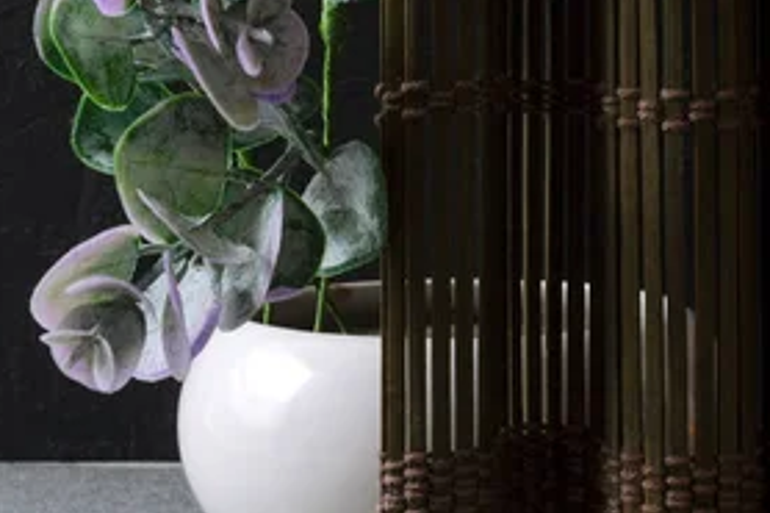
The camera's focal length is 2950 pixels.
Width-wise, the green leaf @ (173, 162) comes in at 0.034 m.
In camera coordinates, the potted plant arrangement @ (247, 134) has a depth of 0.926 m.
